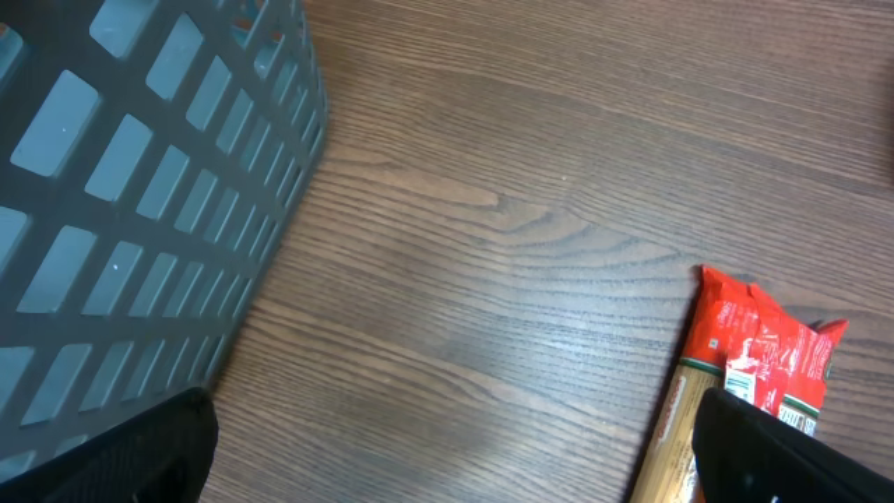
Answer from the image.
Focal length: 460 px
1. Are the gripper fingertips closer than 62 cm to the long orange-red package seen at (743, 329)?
Yes.
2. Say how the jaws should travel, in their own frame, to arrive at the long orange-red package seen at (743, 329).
Right 18.1 cm / down 9.1 cm / forward 15.7 cm.
